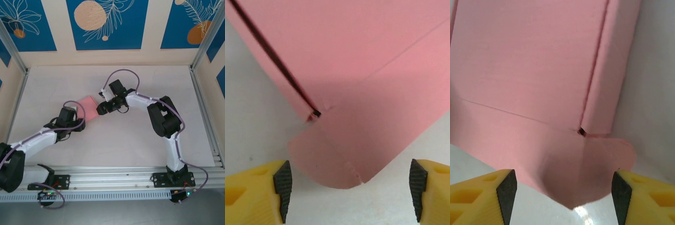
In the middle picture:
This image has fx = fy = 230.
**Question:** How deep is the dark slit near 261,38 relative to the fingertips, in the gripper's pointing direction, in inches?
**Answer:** Approximately 1.6 in

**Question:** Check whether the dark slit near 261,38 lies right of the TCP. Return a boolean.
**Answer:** False

